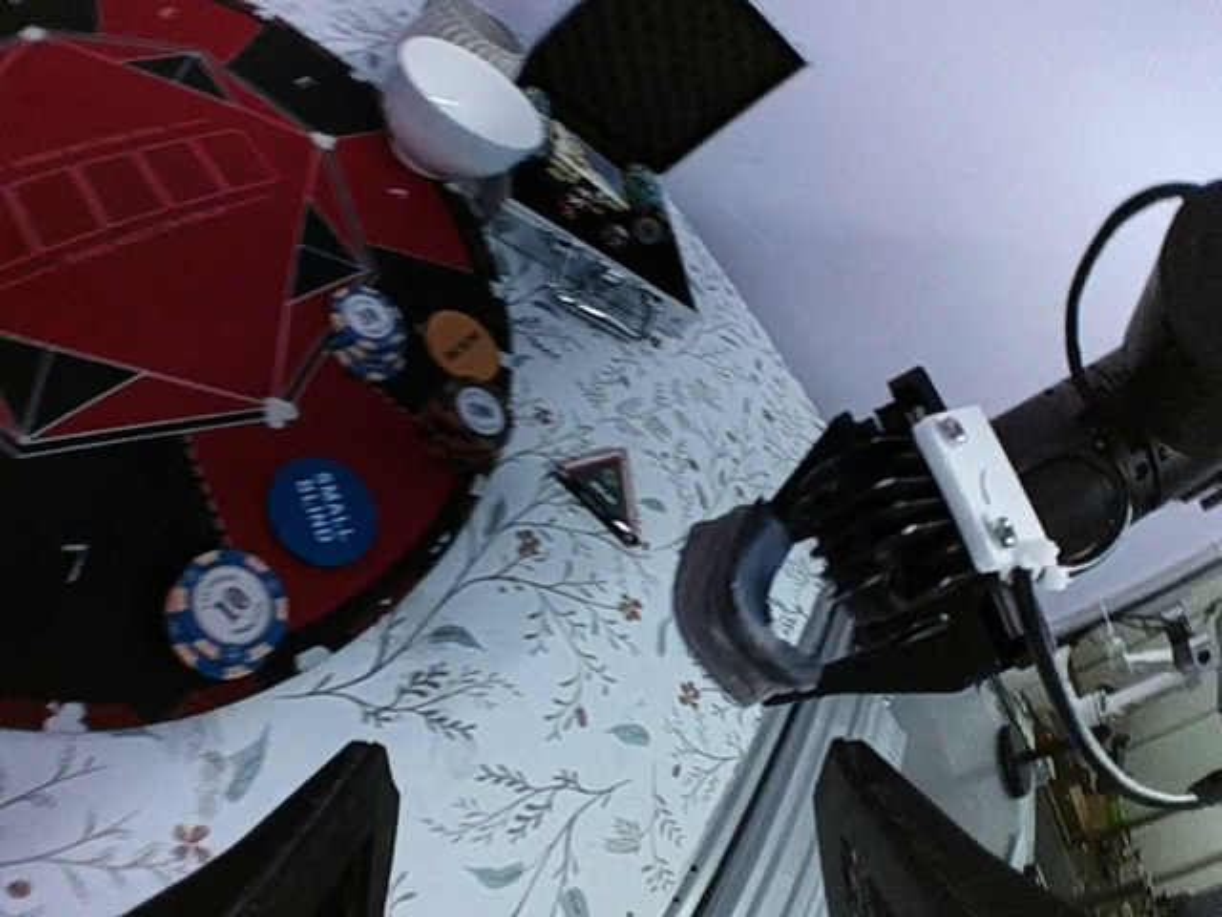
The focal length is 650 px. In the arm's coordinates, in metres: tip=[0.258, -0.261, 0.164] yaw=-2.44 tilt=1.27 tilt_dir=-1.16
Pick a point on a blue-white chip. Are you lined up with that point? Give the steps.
Blue-white chip: at (319, 507)
Spot straight below the gripper: (295, 818)
Error right in the image ≈ -0.019 m (measured in the arm's xy plane; from this camera angle, the point appears right of the landing spot)
Error up in the image ≈ 0.120 m
Image right, in the arm's axes = (cos(yaw), sin(yaw)) = (cos(-2.44), sin(-2.44)) = (-0.764, -0.645)
Image up, in the arm's axes = (-sin(yaw), cos(yaw)) = (0.645, -0.764)
Move = error right * image right + error up * image up = -0.019 * (-0.764, -0.645) + 0.120 * (0.645, -0.764) = (0.092, -0.079) m
Goal = tip + move = (0.258, -0.261) + (0.092, -0.079) = (0.350, -0.340) m
Distance to move = sqrt(0.092^2 + (-0.079)^2) = 0.121 m
Lined up (within 0.02 m)? 0.121 >= 0.02, so no
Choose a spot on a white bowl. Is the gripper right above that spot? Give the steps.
White bowl: at (443, 142)
Spot straight below the gripper: (295, 818)
Error right in the image ≈ -0.041 m (measured in the arm's xy plane; from this camera angle, the point appears right of the landing spot)
Error up in the image ≈ 0.358 m
Image right, in the arm's axes = (cos(yaw), sin(yaw)) = (cos(-2.44), sin(-2.44)) = (-0.764, -0.645)
Image up, in the arm's axes = (-sin(yaw), cos(yaw)) = (0.645, -0.764)
Move = error right * image right + error up * image up = -0.041 * (-0.764, -0.645) + 0.358 * (0.645, -0.764) = (0.262, -0.247) m
Goal = tip + move = (0.258, -0.261) + (0.262, -0.247) = (0.520, -0.508) m
Distance to move = sqrt(0.262^2 + (-0.247)^2) = 0.360 m
Lined up (within 0.02 m)? 0.360 >= 0.02, so no
